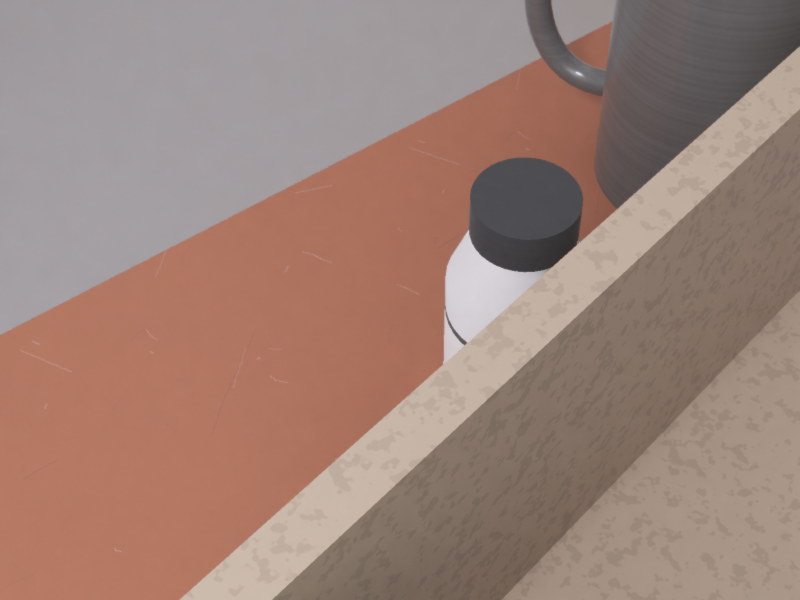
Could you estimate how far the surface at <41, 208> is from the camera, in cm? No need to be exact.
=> 144
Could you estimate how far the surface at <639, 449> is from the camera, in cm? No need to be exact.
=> 43
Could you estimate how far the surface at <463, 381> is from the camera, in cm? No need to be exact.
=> 31
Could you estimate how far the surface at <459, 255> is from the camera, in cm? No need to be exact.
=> 38
